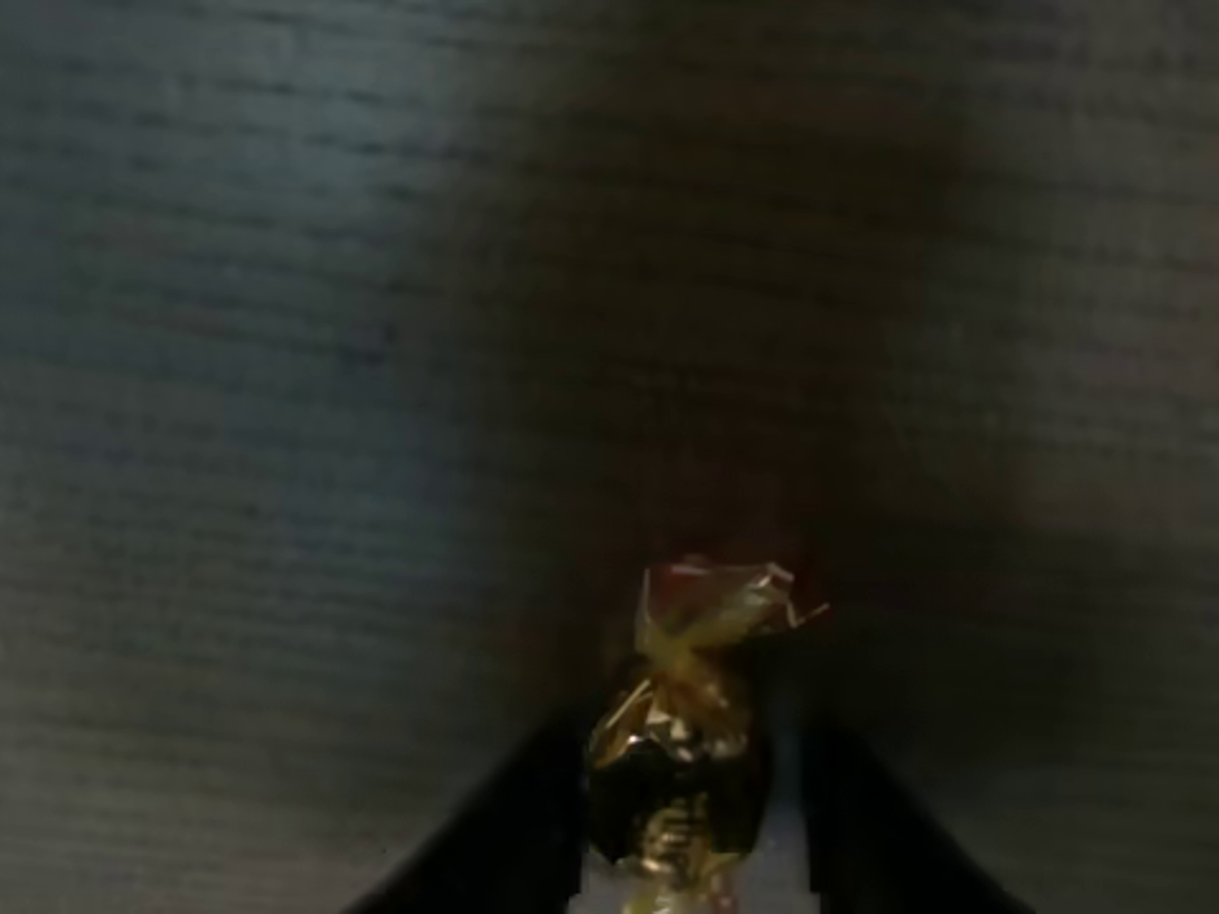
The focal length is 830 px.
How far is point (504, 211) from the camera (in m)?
0.072
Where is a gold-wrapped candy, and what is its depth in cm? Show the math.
Position in the image: (679, 760)
Opposite edges: (609, 711), (770, 758)
Size in the image = √((770 − 609)² + (758 − 711)²) = 168 px
Actual size ≈ 1.7 cm
Depth = focal length × actual size ÷ size in the image = 830 × 1.7 ÷ 168 = 8.4 cm
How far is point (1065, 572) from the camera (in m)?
0.087
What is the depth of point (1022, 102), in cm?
6.9
